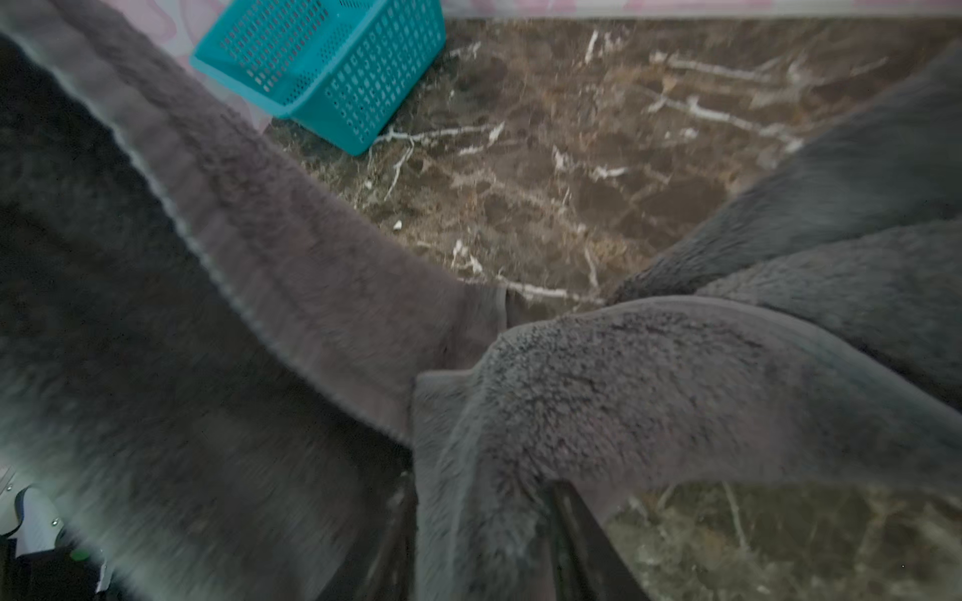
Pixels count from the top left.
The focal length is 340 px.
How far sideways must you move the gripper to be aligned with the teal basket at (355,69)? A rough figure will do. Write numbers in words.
Thirteen centimetres to the left.
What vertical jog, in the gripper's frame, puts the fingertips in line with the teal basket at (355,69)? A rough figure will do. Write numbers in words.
Thirteen centimetres up.
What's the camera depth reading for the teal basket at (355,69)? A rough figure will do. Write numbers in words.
Thirty-six centimetres.
